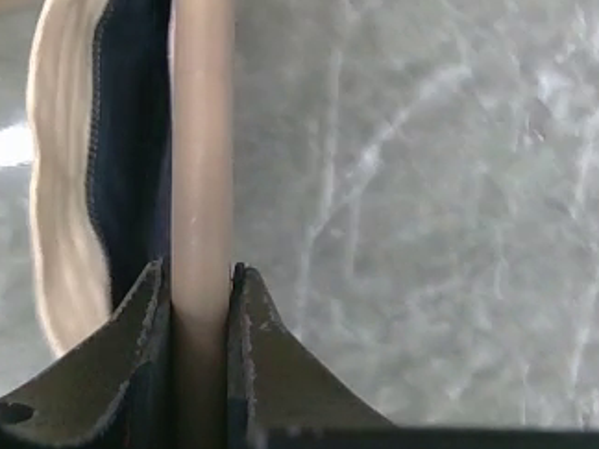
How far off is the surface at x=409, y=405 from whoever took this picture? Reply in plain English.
About 50.5 centimetres from the camera.
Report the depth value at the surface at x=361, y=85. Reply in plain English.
Close to 48.8 centimetres.
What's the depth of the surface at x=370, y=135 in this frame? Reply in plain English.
Estimated at 49.1 centimetres.
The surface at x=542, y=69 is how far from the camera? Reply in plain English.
51.0 centimetres.
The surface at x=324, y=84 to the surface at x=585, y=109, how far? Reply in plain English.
I'd say 18.5 centimetres.
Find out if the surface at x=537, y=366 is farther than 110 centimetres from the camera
No.
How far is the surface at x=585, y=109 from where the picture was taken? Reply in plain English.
Looks like 51.6 centimetres.
